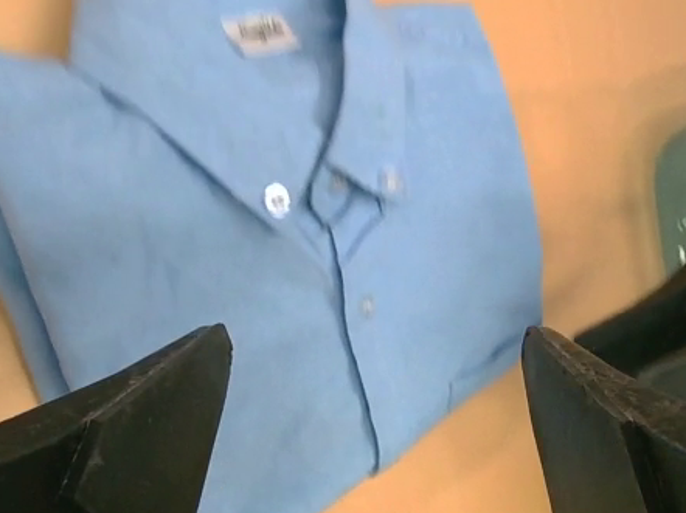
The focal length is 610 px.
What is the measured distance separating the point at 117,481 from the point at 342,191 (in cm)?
20.1

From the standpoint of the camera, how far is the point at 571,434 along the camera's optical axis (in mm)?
86

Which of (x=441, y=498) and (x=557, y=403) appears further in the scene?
(x=441, y=498)

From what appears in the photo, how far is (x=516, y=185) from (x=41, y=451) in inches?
12.72

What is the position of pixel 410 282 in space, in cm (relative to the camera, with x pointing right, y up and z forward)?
(3.5, -1.3, 30.8)

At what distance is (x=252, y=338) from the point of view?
0.853ft

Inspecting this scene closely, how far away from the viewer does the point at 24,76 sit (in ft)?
0.699

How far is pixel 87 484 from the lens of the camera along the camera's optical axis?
7.5cm

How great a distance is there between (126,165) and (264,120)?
0.057 meters

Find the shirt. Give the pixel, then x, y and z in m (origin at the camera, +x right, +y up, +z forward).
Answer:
(286, 233), at (-0.023, 0.010, 0.258)

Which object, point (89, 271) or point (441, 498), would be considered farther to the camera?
point (441, 498)

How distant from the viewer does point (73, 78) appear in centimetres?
22.2

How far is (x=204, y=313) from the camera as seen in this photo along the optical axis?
0.246 m

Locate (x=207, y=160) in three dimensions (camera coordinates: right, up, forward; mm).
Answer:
(-50, 36, 234)

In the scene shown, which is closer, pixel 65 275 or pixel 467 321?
pixel 65 275

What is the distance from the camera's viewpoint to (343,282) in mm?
278

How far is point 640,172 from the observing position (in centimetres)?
53.7

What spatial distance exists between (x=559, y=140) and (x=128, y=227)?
347 mm
